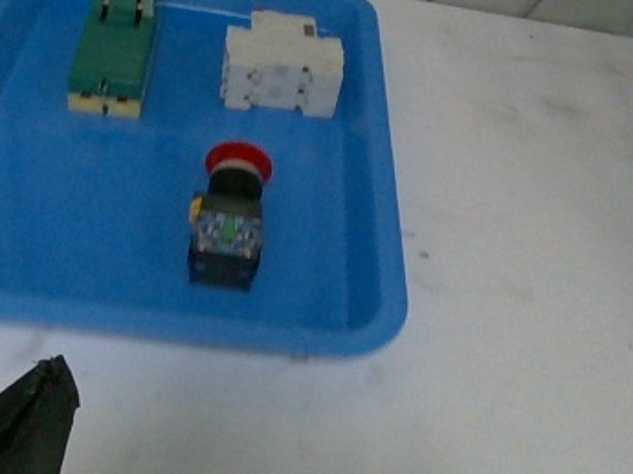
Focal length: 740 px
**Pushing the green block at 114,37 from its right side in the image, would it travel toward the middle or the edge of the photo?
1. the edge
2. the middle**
1

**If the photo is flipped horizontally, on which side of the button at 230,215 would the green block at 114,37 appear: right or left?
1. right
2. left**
1

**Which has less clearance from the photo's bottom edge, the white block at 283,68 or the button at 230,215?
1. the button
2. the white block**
1

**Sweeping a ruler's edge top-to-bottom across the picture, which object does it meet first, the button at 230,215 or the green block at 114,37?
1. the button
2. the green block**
2

